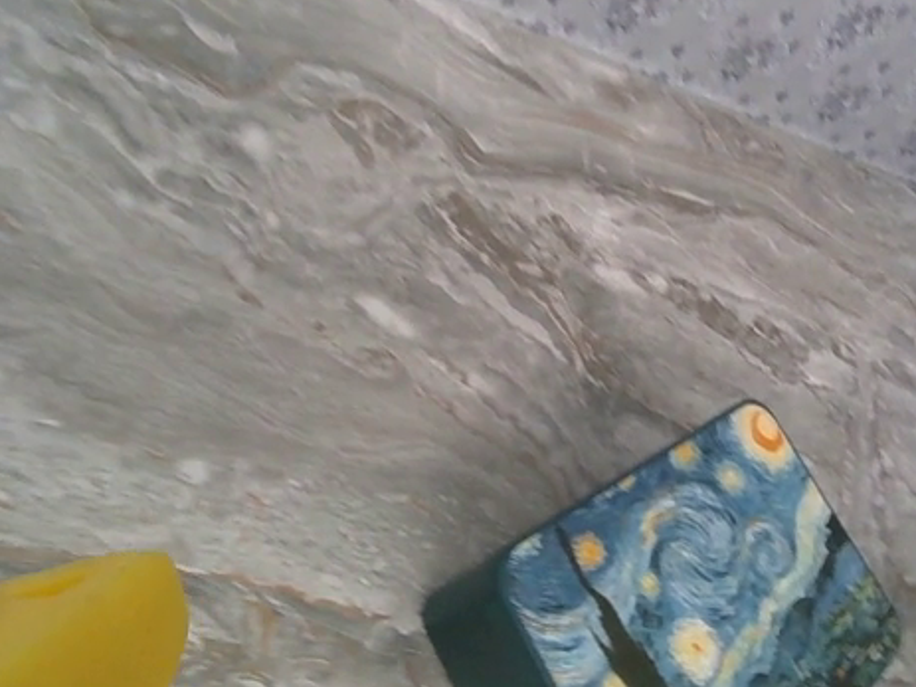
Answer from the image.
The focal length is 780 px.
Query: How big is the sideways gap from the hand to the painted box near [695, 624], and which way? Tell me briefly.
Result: Maybe 54 mm right.
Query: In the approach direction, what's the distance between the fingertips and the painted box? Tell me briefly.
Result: That'd be 144 mm.
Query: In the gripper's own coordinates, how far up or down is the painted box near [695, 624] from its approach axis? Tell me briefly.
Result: It's 169 mm down.
